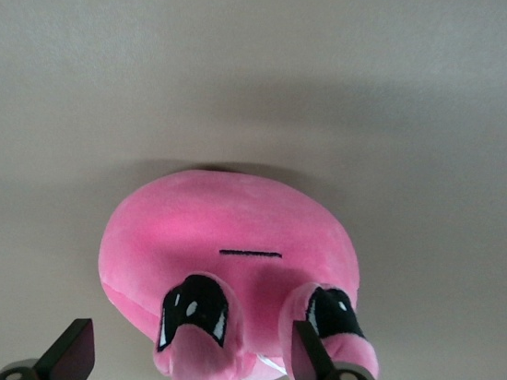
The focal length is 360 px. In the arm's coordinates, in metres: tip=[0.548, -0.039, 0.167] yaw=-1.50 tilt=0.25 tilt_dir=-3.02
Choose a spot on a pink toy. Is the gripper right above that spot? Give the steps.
Pink toy: pixel (217, 258)
Spot straight below the gripper: (192, 342)
Error right in the image ≈ 0.012 m
Error up in the image ≈ 0.019 m
Image right, in the arm's axes = (cos(yaw), sin(yaw)) = (cos(-1.50), sin(-1.50)) = (0.071, -0.997)
Image up, in the arm's axes = (-sin(yaw), cos(yaw)) = (0.997, 0.071)
Move = error right × image right + error up × image up = 0.012 × (0.071, -0.997) + 0.019 × (0.997, 0.071) = (0.020, -0.011) m
New position = tip + move = (0.548, -0.039) + (0.020, -0.011) = (0.568, -0.050) m
Distance to move = √(0.020² + (-0.011)²) = 0.023 m
Lined up (within 0.02 m)? 0.023 ≥ 0.02, so no
